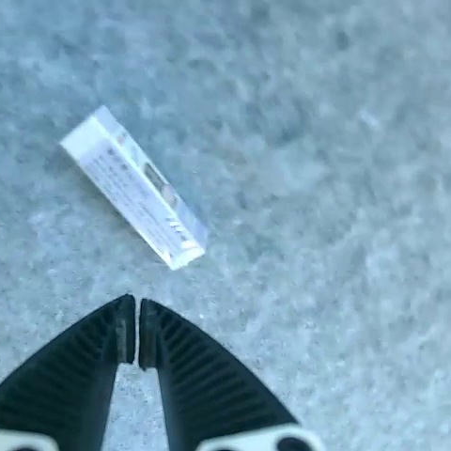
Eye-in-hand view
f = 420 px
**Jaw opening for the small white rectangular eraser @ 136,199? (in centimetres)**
The width across the small white rectangular eraser @ 136,199 works out to 2.0 centimetres.

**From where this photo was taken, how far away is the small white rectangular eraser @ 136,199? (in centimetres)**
Looking through the camera, the small white rectangular eraser @ 136,199 is about 14.5 centimetres away.

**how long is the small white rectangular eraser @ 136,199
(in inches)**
Physically, the small white rectangular eraser @ 136,199 is about 2.4 inches in length.

